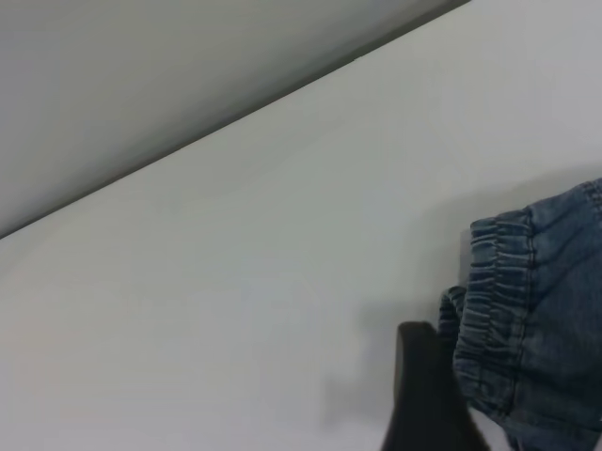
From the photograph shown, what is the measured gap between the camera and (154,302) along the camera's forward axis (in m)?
0.51

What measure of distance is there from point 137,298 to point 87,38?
0.22m

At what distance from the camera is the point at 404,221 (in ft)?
1.56

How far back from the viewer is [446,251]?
18.06 inches

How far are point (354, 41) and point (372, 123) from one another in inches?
4.78

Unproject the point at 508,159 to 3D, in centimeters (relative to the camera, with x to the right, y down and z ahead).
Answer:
(16.1, -5.9, 46.5)

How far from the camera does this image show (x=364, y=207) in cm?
49.0

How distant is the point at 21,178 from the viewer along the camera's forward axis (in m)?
0.55

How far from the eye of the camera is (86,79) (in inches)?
18.62

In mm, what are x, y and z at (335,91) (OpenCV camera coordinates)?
(26, -131, 535)

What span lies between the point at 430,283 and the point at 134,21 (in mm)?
303

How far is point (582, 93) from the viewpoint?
0.47 m

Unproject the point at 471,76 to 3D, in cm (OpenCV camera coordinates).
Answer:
(14.2, -13.5, 50.2)

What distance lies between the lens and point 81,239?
21.90 inches

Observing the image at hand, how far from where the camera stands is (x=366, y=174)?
499mm

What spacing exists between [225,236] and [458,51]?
26.4cm

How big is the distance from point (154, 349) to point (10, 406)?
14.1 cm

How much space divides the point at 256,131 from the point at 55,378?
0.29 m
